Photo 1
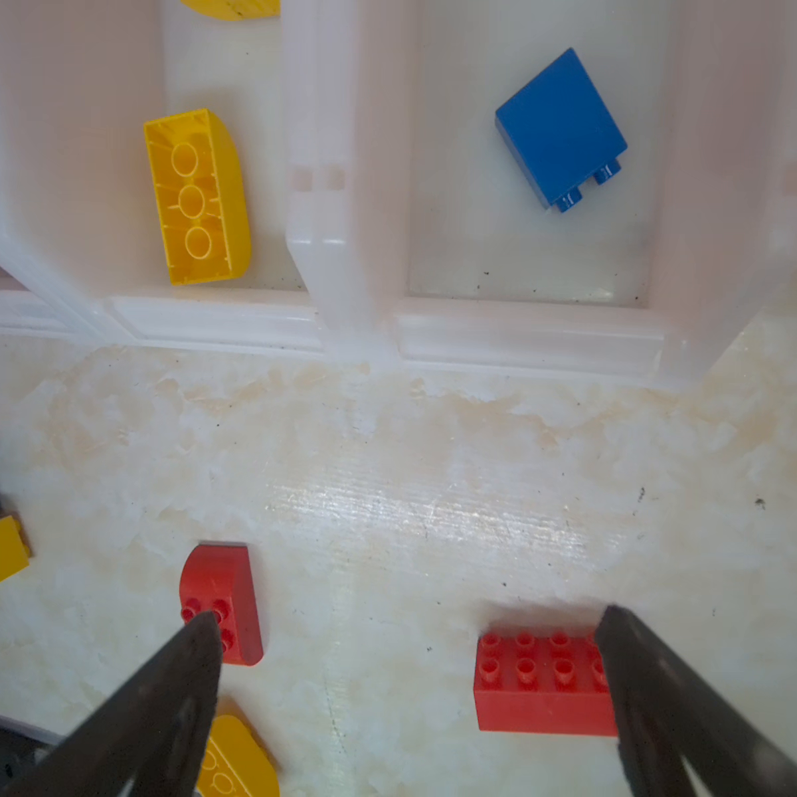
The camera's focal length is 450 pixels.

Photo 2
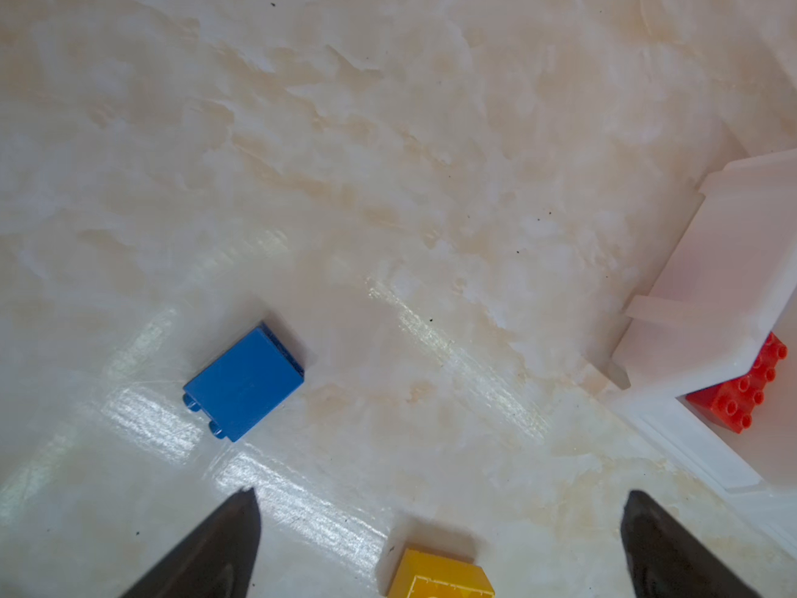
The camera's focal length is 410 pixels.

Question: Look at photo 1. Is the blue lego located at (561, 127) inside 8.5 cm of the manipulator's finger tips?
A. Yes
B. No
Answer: B.

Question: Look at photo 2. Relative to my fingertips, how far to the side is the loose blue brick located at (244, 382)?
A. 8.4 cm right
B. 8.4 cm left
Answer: B.

